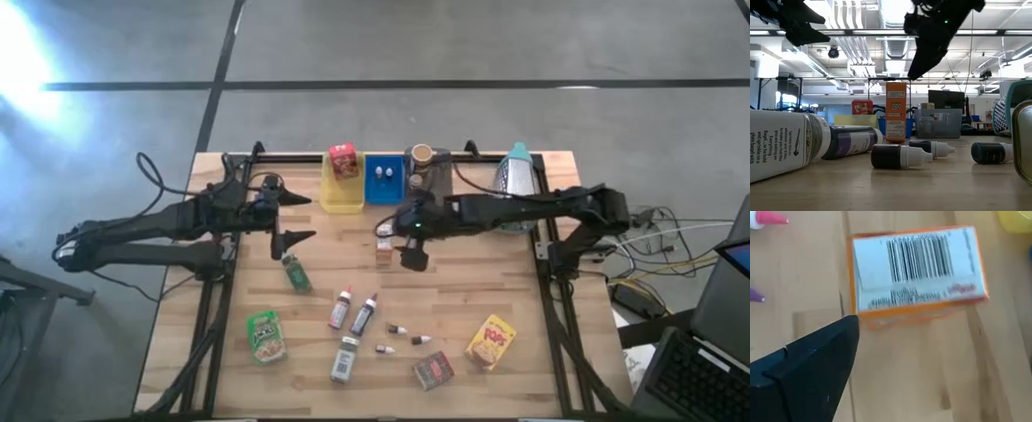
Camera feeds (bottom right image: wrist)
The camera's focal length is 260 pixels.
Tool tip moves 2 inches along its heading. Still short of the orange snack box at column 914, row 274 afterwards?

no

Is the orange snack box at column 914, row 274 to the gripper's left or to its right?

Left.

